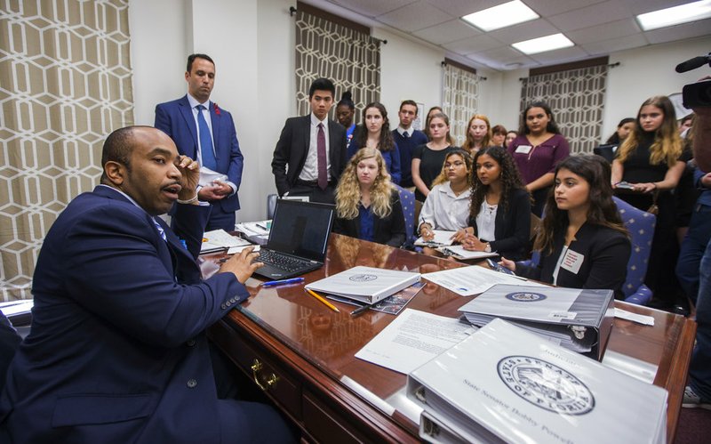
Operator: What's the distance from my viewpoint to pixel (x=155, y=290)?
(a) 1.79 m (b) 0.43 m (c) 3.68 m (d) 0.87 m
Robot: (d)
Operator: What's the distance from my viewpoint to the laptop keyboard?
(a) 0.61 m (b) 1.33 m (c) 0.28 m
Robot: (b)
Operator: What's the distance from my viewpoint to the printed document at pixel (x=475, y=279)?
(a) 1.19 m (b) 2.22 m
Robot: (a)
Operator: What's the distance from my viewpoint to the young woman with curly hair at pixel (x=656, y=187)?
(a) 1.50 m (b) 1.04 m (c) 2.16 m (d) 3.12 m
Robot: (c)
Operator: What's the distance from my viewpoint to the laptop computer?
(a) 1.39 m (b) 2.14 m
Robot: (a)
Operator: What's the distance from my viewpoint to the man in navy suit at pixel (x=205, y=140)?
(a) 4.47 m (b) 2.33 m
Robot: (b)
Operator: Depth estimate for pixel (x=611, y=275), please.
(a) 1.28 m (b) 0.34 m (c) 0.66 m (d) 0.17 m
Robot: (a)
